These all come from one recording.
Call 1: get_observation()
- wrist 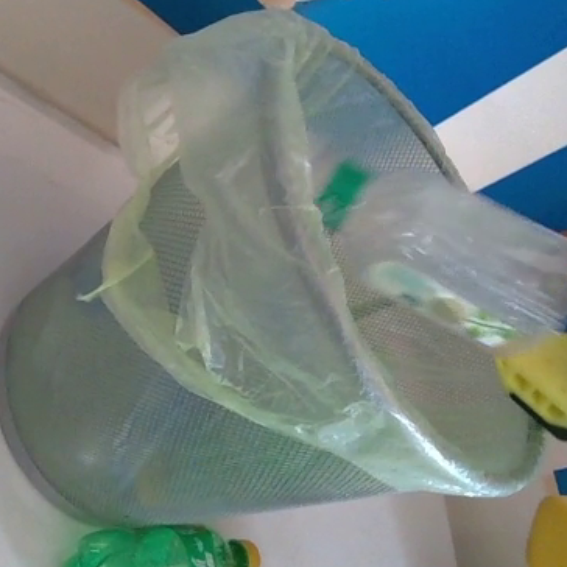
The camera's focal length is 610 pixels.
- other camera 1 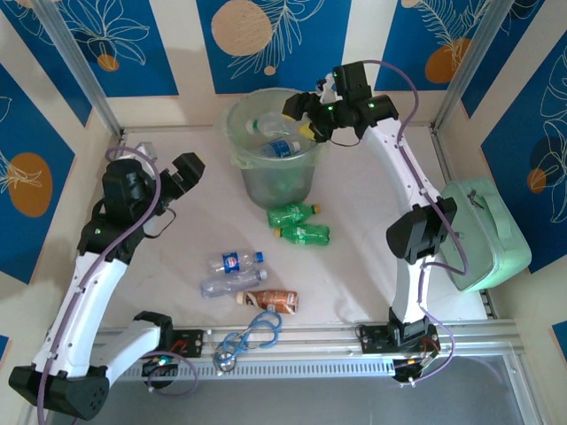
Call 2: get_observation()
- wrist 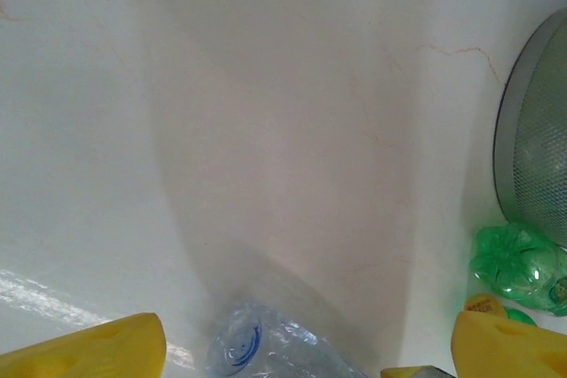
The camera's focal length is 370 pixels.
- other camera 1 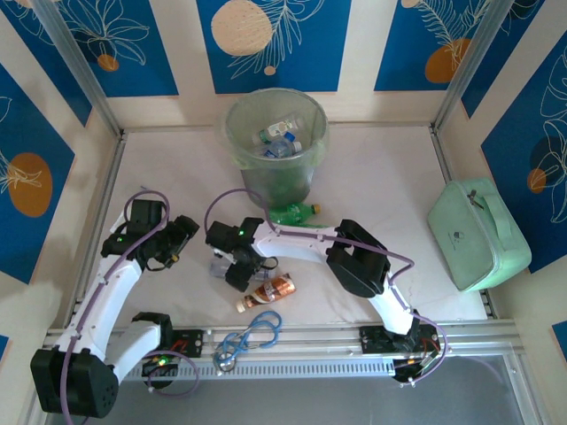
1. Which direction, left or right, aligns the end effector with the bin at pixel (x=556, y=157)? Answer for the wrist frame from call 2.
right
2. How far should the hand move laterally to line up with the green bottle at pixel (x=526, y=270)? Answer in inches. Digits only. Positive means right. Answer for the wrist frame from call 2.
+6.6
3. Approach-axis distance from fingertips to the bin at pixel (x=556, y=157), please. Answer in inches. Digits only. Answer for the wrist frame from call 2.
7.1
